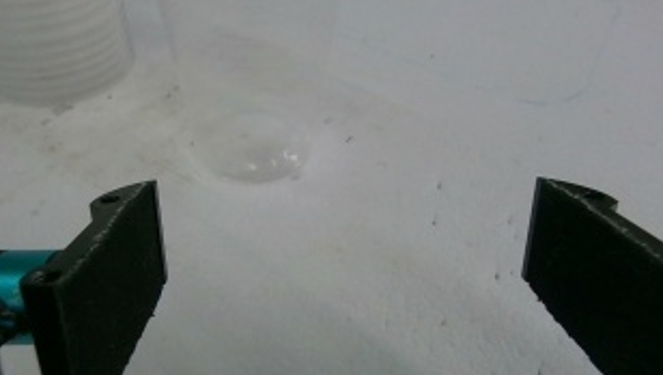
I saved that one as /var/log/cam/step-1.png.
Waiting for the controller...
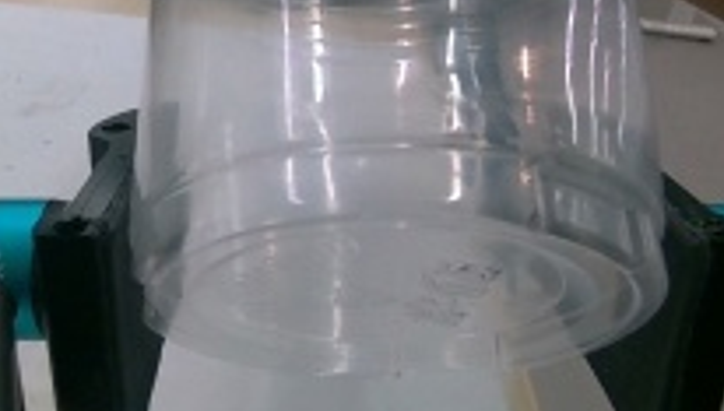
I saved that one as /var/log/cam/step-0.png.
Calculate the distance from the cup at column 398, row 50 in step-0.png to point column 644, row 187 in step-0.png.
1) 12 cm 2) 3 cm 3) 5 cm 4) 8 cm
2
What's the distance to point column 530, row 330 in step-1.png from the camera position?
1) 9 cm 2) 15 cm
2
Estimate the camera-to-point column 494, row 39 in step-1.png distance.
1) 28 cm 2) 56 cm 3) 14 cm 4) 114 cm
1
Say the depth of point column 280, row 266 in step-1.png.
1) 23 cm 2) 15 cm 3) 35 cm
2
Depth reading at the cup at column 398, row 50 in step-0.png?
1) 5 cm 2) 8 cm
2
